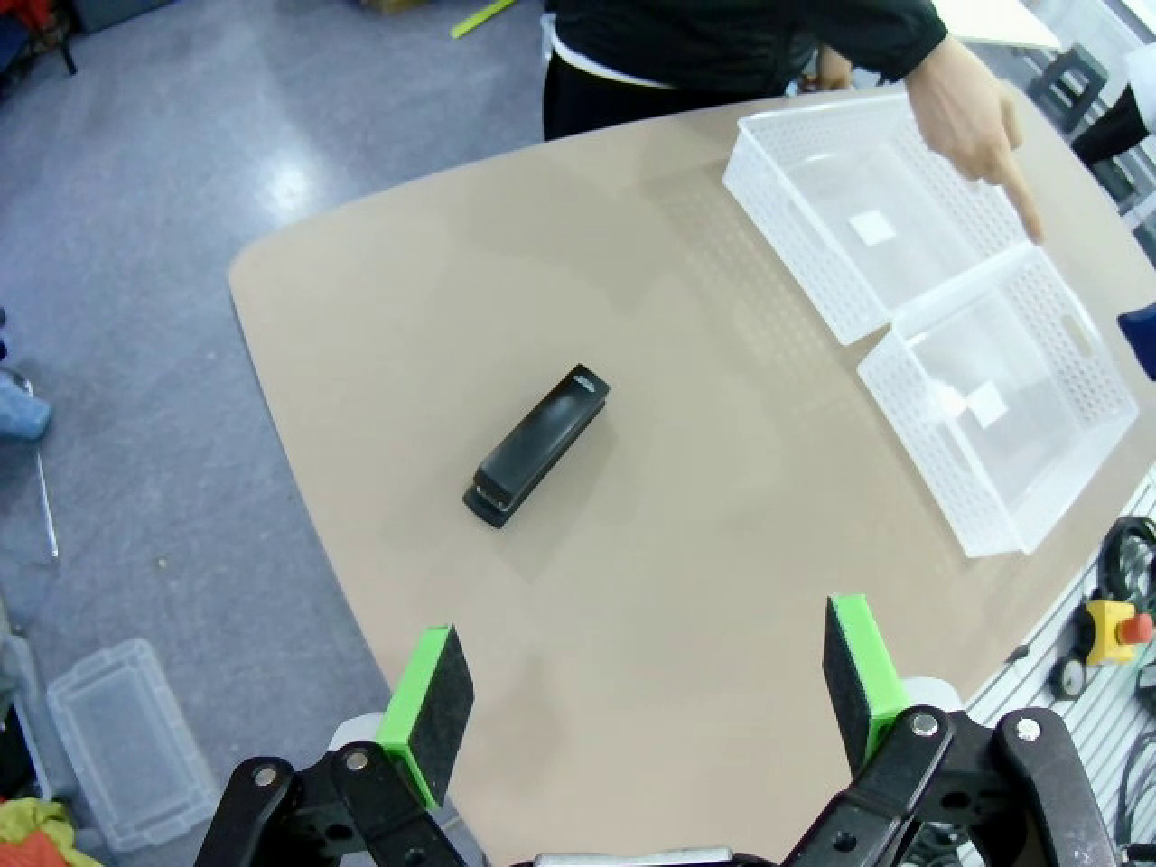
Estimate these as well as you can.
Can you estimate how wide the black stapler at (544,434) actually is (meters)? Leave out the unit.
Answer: 0.032
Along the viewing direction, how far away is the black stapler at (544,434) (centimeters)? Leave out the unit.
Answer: 39.9
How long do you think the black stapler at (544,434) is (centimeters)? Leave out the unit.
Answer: 11.9
